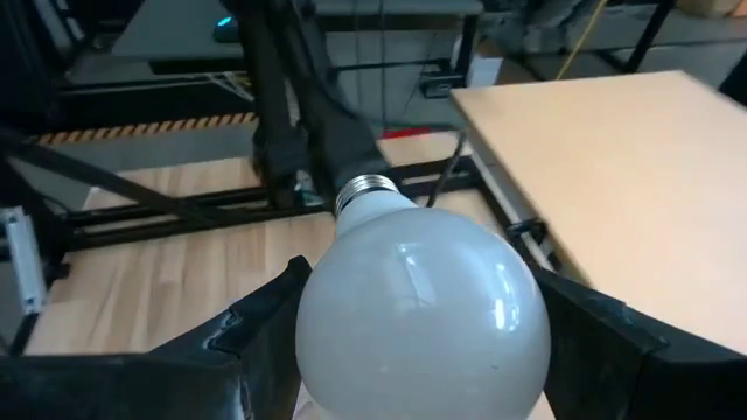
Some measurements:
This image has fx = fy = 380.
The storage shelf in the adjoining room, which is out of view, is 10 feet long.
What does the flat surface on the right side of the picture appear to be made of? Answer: It appears to be made of wood or a wood-like material.
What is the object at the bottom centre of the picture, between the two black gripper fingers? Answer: A white light bulb
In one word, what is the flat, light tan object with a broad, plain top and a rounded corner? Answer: Table
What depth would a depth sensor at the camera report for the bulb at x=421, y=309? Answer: approx. 7.3 centimetres
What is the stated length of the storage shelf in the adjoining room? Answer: 10 feet
